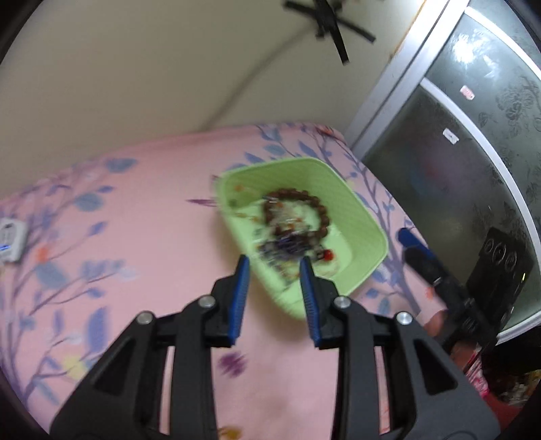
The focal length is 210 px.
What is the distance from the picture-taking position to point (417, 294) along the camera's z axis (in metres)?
0.278

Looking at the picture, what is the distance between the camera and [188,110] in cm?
26.7

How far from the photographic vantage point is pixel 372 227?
0.842 ft

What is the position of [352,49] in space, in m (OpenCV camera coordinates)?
(0.156, -0.323, 0.291)

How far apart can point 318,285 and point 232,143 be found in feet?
1.005

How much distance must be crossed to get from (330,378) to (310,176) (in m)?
0.272

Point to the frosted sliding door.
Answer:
(473, 162)

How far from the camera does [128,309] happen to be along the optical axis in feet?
0.508

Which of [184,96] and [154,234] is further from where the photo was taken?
[184,96]

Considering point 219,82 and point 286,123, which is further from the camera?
point 286,123

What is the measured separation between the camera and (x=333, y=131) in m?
0.456

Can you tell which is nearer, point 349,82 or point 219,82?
point 219,82

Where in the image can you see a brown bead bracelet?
(321, 211)

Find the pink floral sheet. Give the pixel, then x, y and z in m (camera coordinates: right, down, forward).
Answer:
(142, 216), at (-0.158, 0.002, 0.217)

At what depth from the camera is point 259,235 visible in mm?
245

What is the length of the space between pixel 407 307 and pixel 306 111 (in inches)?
16.51

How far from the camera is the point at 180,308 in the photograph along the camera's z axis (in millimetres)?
177

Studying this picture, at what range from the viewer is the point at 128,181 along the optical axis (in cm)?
23.6

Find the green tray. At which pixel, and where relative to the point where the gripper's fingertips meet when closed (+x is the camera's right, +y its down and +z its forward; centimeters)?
(358, 216), offset (11.8, -3.2, 14.1)

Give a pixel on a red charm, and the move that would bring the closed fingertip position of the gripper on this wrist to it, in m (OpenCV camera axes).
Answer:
(329,254), offset (0.072, 0.015, 0.121)

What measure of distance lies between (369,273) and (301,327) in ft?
0.308

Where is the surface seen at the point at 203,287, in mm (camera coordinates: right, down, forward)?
(-71, 75, 197)
